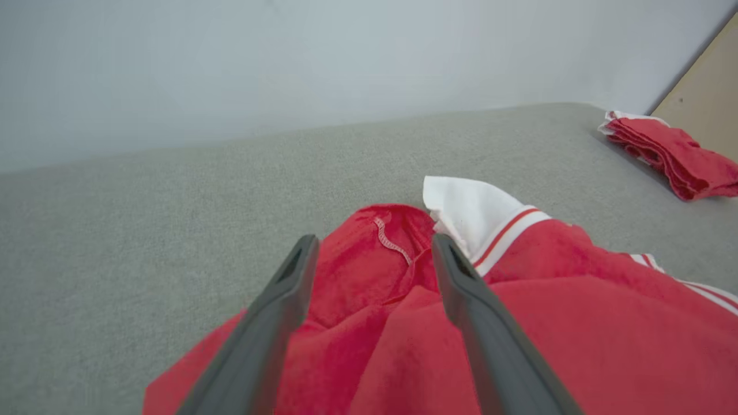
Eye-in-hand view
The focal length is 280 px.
camera to pixel [454, 121] distance pls
Give it in mm. -> 402 millimeters
In this picture, how far from the camera is pixel [194, 297] (mm)? -> 183 millimeters
Assess if pixel [512, 252] is at a larger distance from the camera than pixel [247, 170]. Reply YES or NO. -> NO
Farther one, pixel [545, 58] or pixel [354, 126]? -> pixel [545, 58]
How far off is pixel [587, 16] from whoever took this picture (mm)? -> 705 millimeters
